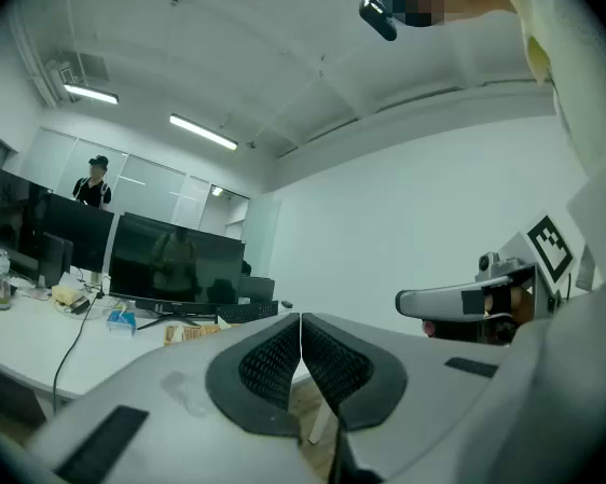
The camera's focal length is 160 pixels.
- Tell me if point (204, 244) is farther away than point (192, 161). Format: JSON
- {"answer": false}
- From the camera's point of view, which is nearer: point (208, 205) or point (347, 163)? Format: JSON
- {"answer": "point (347, 163)"}
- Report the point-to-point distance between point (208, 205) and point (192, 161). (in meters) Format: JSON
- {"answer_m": 0.94}
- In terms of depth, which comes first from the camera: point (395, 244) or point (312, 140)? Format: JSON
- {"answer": "point (395, 244)"}
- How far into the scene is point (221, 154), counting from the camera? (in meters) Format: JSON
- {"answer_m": 2.89}
